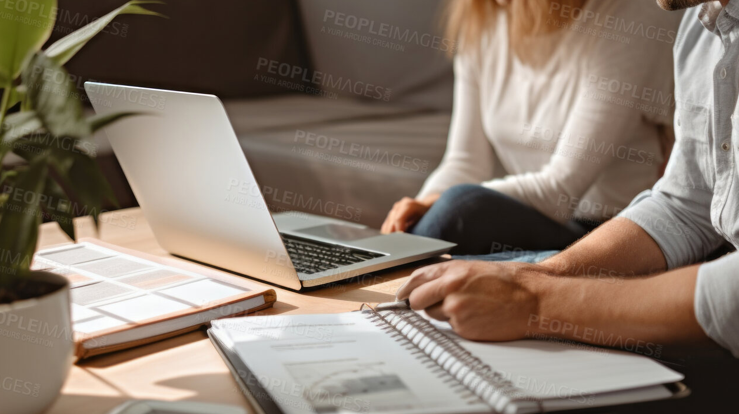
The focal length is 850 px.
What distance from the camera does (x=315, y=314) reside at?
874 mm

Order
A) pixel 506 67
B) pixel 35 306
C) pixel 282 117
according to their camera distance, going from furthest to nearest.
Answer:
pixel 282 117 > pixel 506 67 > pixel 35 306

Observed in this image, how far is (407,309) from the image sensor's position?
881mm

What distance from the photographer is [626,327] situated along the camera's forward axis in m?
0.81

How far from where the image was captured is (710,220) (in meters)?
1.18

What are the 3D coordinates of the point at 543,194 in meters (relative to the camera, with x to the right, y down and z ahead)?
(0.34, -0.02, 1.68)

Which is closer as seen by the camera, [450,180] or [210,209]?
[210,209]

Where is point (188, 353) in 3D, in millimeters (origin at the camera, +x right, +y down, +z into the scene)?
(-177, 143, 828)

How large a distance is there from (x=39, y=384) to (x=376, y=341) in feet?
1.01

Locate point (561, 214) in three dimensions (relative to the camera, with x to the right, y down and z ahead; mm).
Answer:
(385, 16, 1720)

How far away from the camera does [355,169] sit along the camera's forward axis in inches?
87.1

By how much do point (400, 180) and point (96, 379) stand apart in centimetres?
143

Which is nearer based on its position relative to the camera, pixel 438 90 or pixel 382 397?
pixel 382 397

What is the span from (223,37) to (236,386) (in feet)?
8.19

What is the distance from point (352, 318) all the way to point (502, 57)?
44.8 inches

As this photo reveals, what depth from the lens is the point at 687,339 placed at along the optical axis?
830 millimetres

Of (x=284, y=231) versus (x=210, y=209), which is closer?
(x=210, y=209)

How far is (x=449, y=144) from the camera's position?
6.43 feet

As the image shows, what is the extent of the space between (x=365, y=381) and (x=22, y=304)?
0.28 meters

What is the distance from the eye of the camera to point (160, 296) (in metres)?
0.95

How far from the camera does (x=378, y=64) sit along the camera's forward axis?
3004 millimetres

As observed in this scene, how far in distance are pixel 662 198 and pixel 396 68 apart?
1.83 m

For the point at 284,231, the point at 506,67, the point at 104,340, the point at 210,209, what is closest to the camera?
the point at 104,340
